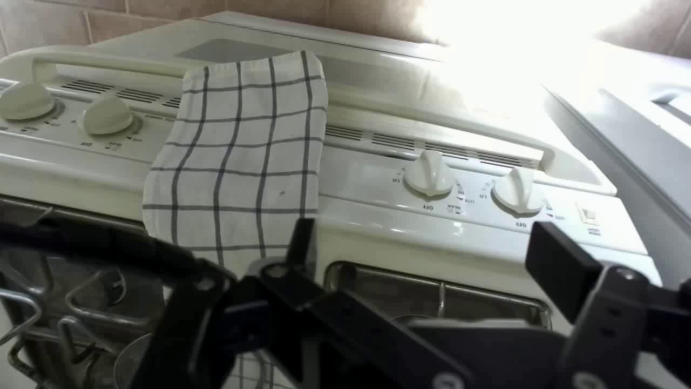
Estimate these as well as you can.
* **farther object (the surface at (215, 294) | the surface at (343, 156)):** surface at (343, 156)
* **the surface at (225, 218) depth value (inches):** 14.2
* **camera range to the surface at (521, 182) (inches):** 15.8
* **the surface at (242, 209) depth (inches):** 14.2
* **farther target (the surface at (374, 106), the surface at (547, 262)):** surface at (374, 106)
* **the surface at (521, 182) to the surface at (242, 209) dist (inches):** 10.9
